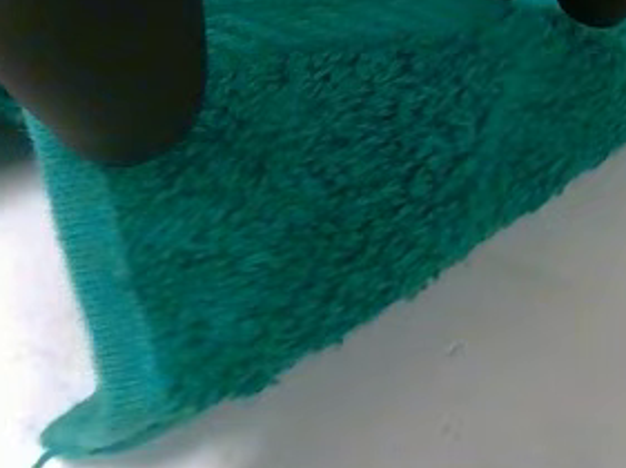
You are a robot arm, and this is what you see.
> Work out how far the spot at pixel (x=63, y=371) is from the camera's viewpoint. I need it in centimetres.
13.9 centimetres.
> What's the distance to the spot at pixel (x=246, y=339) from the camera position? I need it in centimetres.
13.8 centimetres.
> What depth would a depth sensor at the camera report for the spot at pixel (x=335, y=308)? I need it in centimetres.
14.5 centimetres.
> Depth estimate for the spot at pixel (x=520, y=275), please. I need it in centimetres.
15.5 centimetres.
